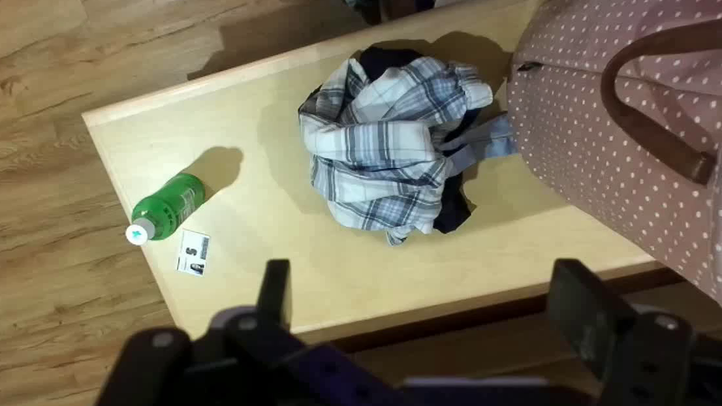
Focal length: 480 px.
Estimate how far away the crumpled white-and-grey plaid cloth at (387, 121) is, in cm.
68.3
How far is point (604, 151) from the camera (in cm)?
48.9
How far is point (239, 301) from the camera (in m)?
0.92
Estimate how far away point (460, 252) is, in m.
0.85
